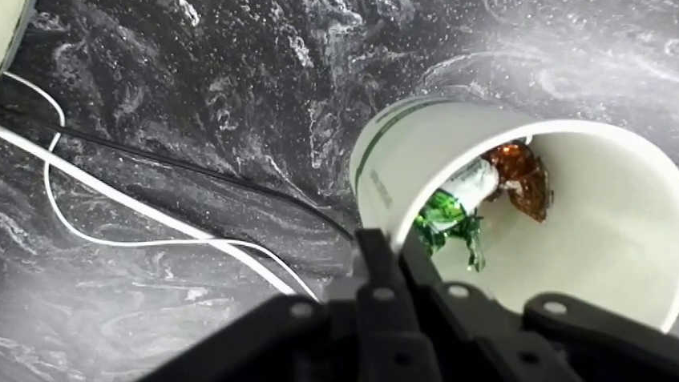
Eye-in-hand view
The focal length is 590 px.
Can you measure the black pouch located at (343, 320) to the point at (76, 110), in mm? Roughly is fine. can't see any black pouch
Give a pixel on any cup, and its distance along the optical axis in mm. (610, 234), 196 mm
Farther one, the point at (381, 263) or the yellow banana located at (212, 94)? not in the image
